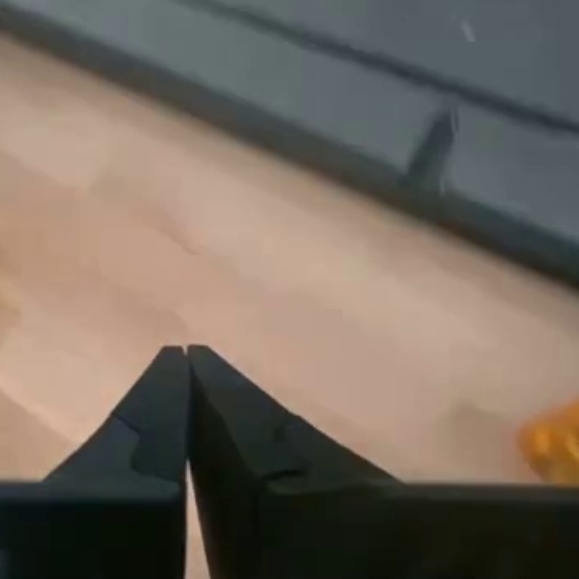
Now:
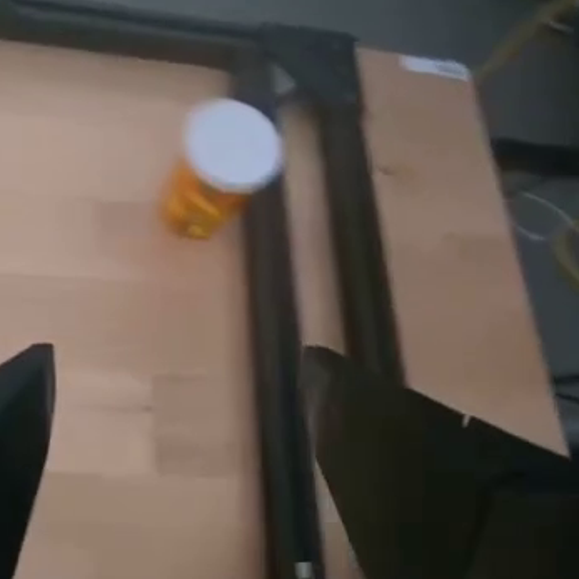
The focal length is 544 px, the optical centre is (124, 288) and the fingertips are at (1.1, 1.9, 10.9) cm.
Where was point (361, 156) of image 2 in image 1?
out of view
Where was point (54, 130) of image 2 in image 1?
[436, 316]
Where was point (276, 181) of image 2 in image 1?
out of view
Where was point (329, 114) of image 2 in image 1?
out of view
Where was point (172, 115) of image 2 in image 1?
[567, 350]
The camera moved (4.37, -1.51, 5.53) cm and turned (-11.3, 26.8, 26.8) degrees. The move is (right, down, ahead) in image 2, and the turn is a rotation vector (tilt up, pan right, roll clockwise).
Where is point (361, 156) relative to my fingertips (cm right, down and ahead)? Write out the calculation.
Same point in image 1: out of view, so can't triangulate
Depth by eye ≈ 31.7 cm
Right of the camera = (x - centre x) · depth / focal length = (361 - 124) · 31.7 / 544 = 13.8 cm
Down from the camera = (y - centre y) · depth / focal length = (156 - 288) · 31.7 / 544 = -7.7 cm
Offset = (right, down, depth) - fingertips = (13.8, -7.7, 31.7) - (1.1, 1.9, 10.9) = (12.7, -9.6, 20.8) cm
Between the fingers? no
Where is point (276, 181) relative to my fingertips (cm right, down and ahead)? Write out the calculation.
Same point in image 1: out of view, so can't triangulate
Depth by eye ≈ 30.3 cm
Right of the camera = (x - centre x) · depth / focal length = (276 - 124) · 30.3 / 544 = 8.5 cm
Down from the camera = (y - centre y) · depth / focal length = (181 - 288) · 30.3 / 544 = -6.0 cm
Offset = (right, down, depth) - fingertips = (8.5, -6.0, 30.3) - (1.1, 1.9, 10.9) = (7.4, -7.9, 19.4) cm
Between the fingers? no
